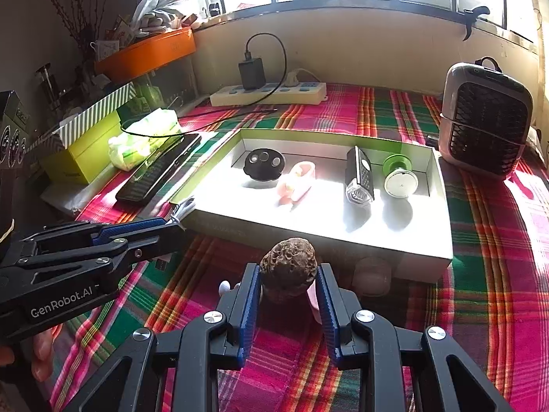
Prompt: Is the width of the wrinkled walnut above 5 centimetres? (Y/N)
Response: N.

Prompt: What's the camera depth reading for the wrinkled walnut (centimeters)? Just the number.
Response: 10.8

